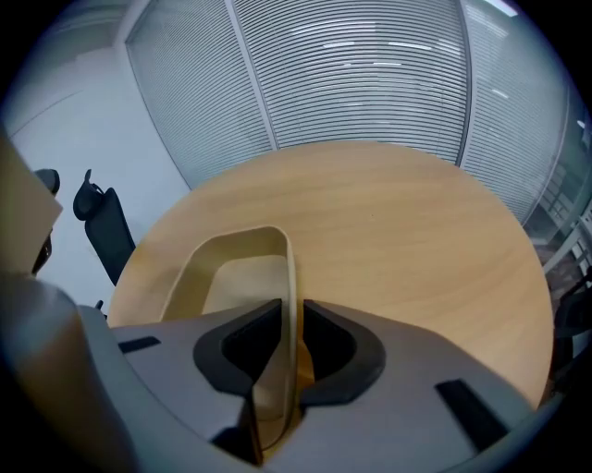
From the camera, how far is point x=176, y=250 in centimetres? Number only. 24.5
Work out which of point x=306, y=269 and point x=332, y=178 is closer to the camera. point x=306, y=269
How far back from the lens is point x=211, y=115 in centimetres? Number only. 67.5
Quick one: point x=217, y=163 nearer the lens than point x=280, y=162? nope
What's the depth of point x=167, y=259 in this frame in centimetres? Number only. 23.4
